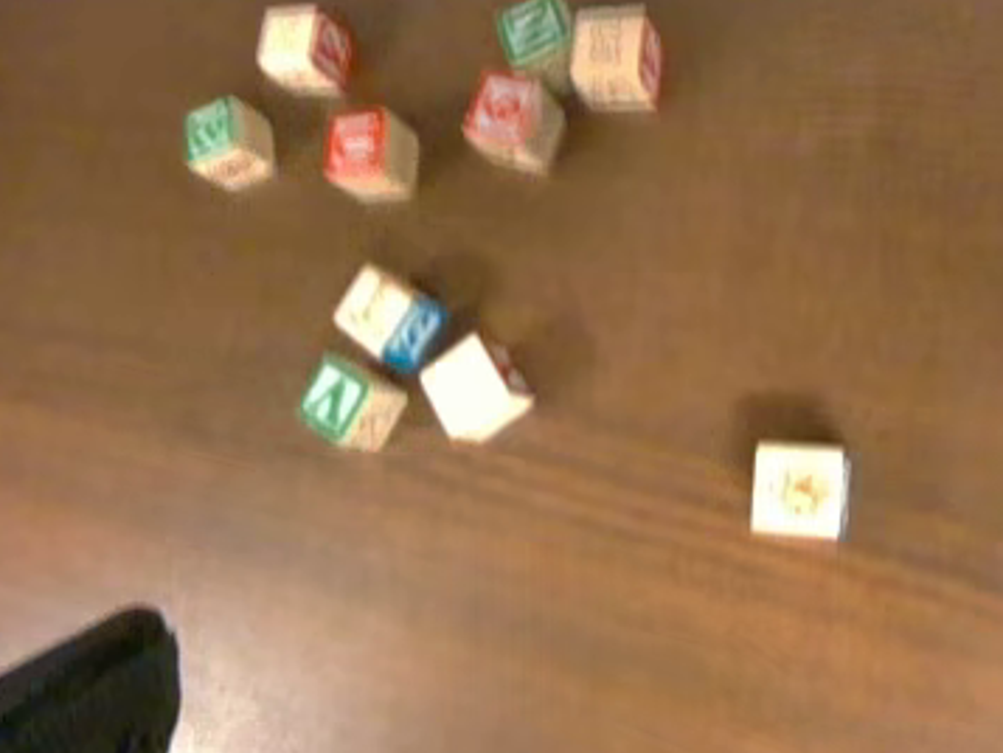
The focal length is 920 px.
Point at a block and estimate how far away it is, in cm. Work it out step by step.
Pixel: (799, 473)
Edges: (753, 487), (845, 493)
Size in the image = √((845 − 753)² + (493 − 487)²) = 92 px
True size ≈ 3.2 cm
Distance from the camera = focal length × true size / size in the image = 920 × 3.2 / 92 = 32.0 cm
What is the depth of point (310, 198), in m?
0.459
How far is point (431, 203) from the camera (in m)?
0.434
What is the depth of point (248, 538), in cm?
42.8
